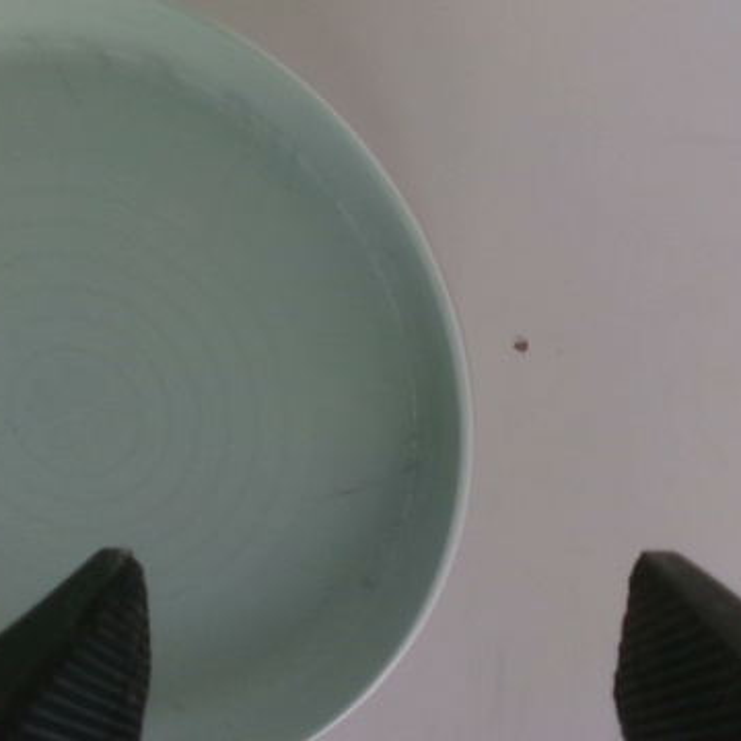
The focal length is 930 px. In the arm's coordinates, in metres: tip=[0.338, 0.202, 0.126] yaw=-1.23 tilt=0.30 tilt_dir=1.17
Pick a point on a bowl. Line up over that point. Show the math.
Bowl: at (66, 371)
Where the gripper would land: (454, 451)
Error right in the picture ≈ -0.093 m
Error up in the picture ≈ 0.014 m
Picture right, in the arm's axes = (cos(yaw), sin(yaw)) = (cos(-1.23), sin(-1.23)) = (0.334, -0.942)
Picture up, in the arm's axes = (-sin(yaw), cos(yaw)) = (0.942, 0.334)
Move = error right × picture right + error up × picture up = -0.093 × (0.334, -0.942) + 0.014 × (0.942, 0.334) = (-0.018, 0.092) m
Goal = tip + move = (0.338, 0.202) + (-0.018, 0.092) = (0.320, 0.294) m
Distance to move = √((-0.018)² + 0.092²) = 0.094 m
Lined up to begin with (within 0.02 m)? 0.094 ≥ 0.02, so no
